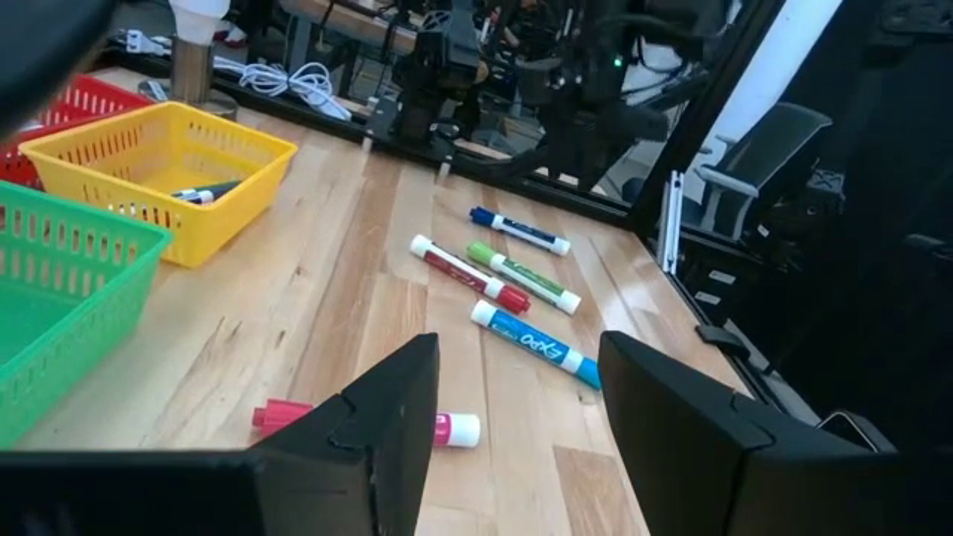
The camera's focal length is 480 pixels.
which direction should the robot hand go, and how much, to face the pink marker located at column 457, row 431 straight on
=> Left: 2.3 cm, down: 12.6 cm.
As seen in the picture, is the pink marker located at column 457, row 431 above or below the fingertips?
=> Below.
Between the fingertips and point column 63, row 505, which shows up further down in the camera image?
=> Point column 63, row 505.
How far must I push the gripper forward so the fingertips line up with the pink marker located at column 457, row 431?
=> 13.4 cm.
